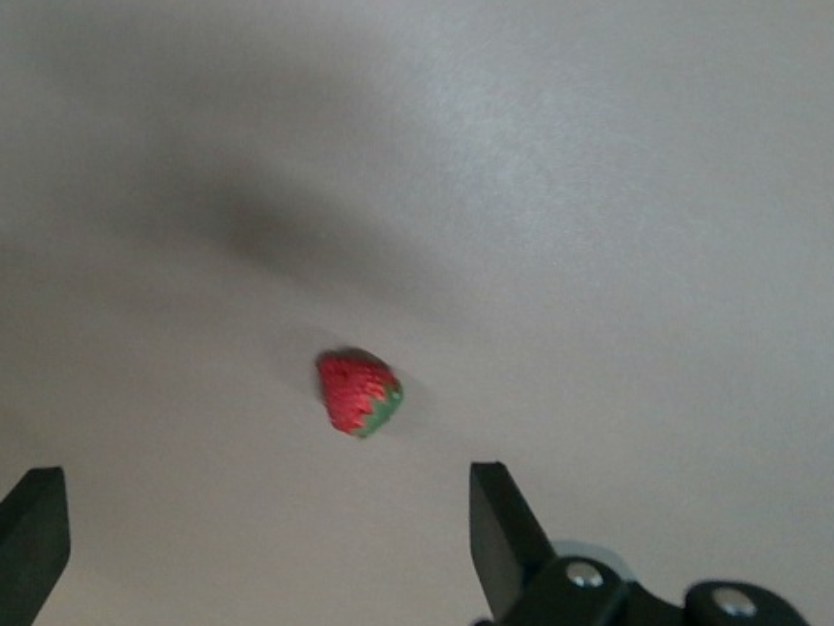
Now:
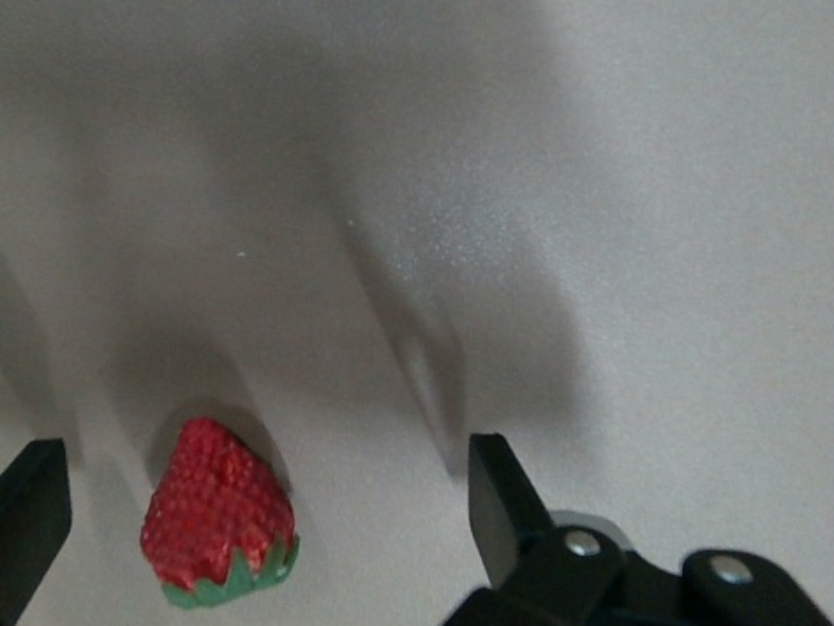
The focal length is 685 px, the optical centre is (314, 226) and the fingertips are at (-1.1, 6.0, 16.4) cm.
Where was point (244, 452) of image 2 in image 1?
[350, 361]
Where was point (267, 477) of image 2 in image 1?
[368, 364]
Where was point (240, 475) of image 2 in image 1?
[355, 369]
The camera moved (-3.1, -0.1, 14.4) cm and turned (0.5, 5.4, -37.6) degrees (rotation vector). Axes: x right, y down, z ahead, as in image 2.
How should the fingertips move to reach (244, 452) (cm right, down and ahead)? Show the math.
Same point in image 1: (350, 361)
Lens distortion: small
Corrected for the turn = (350, 361) rotated by (-0.5, -5.4, 37.6) degrees = (198, 341)
Parallax in y = 341 - 452 = -111 px
Pixels from centre = 341 - 226 = 115 px
Depth = (focal length · move down - pixels from centre · move ahead) / parallax = (685 · (-0.1) - 115 · 14.4) / (-111) = (-68.5 - 1656) / (-111) = -1724.5 / (-111) = 15.5 cm
Right of the camera = (x - centre x) · depth / focal length = (244 - 314) · 15.5 / 685 = -1.6 cm
Down from the camera = (y - centre y) · depth / focal length = (452 - 226) · 15.5 / 685 = 5.1 cm
Offset = (right, down, depth) - fingertips = (-1.6, 5.1, 15.5) - (-1.1, 6.0, 16.4) = (-0.5, -0.9, -0.9) cm
Would the fingertips close on that exact spot? yes
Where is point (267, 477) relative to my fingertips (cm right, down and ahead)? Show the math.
Same point in image 1: (368, 364)
Lens distortion: small
Corrected for the turn = (368, 364) rotated by (-0.5, -5.4, 37.6) degrees = (210, 354)
Parallax in y = 354 - 477 = -123 px
Pixels from centre = 354 - 226 = 128 px
Depth = (focal length · move down - pixels from centre · move ahead) / parallax = (685 · (-0.1) - 128 · 14.4) / (-123) = (-68.5 - 1843.2) / (-123) = -1911.7 / (-123) = 15.5 cm
Right of the camera = (x - centre x) · depth / focal length = (267 - 314) · 15.5 / 685 = -1.1 cm
Down from the camera = (y - centre y) · depth / focal length = (477 - 226) · 15.5 / 685 = 5.7 cm
Offset = (right, down, depth) - fingertips = (-1.1, 5.7, 15.5) - (-1.1, 6.0, 16.4) = (0.0, -0.3, -0.9) cm
Would the fingertips close on that exact spot? yes
